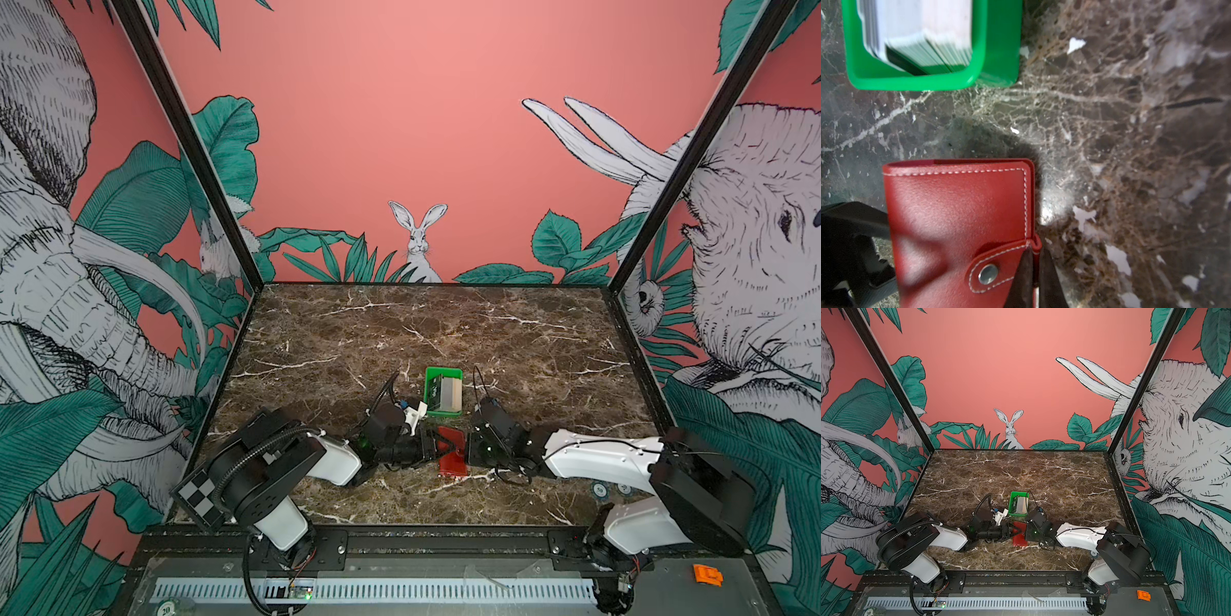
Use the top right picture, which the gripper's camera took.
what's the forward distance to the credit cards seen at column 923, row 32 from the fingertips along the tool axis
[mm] 14 mm.
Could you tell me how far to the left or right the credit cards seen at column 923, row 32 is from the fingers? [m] 0.039 m left.
